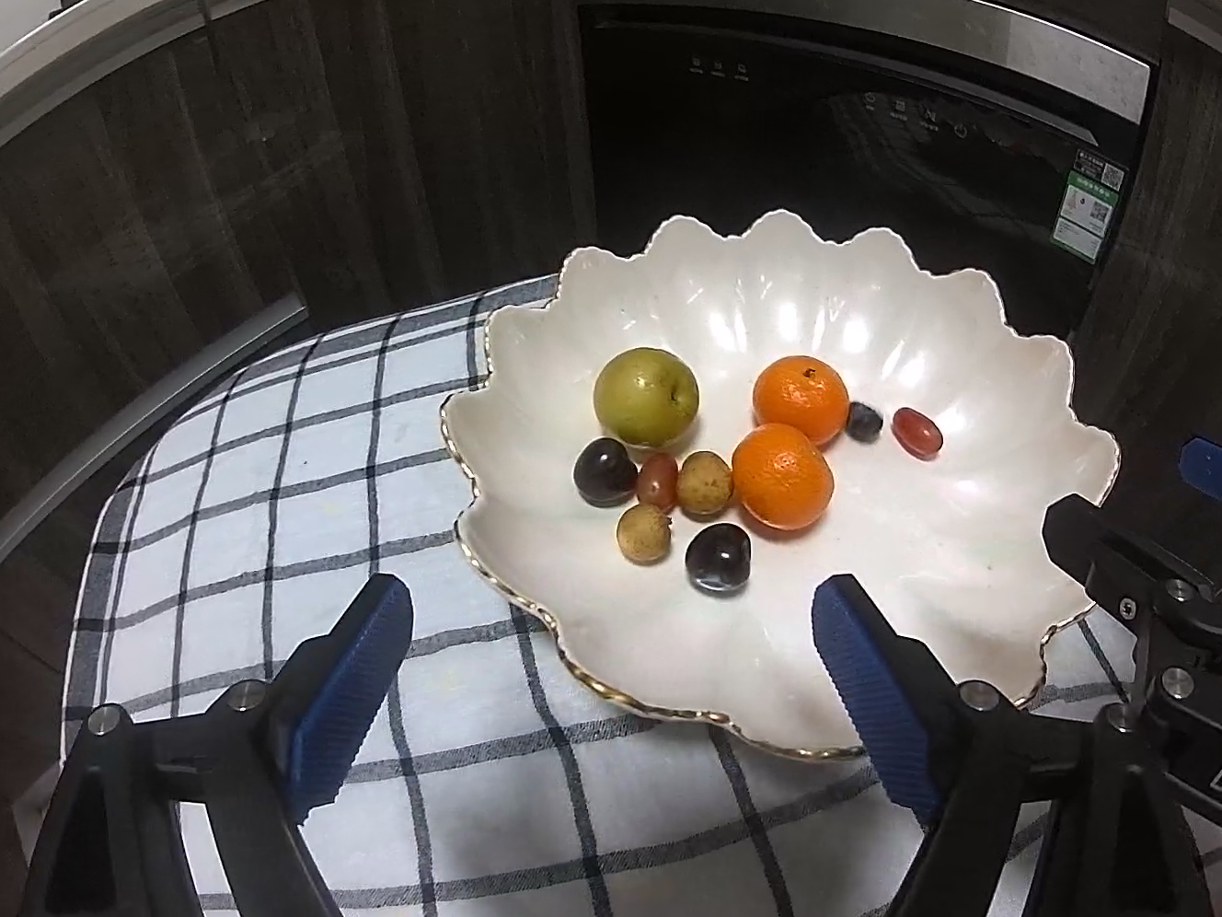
Q: If you crop this photo a little at a time from the top edge, which of the black dishwasher or the green apple gets cut off first?
A: The black dishwasher
Q: Knock the green apple into the black dishwasher: which way does the black dishwasher go on camera, left or right?
A: Right
Q: If the picture were mirrored horizontally, on which side of the black dishwasher would the green apple show up, right or left?
A: Right
Q: If you read the image row by row starting at the bottom edge, which of the green apple or the black dishwasher comes up first?
A: The green apple
Q: Splitting the image down the middle and listing items per half, on which half's list, right or left, does the white scalloped bowl at (969, 538) not appear?
A: Left
Q: Which half of the photo would a careless crop have to discard to lose the part of the checked cloth at (269, 500), left or right?
A: Left
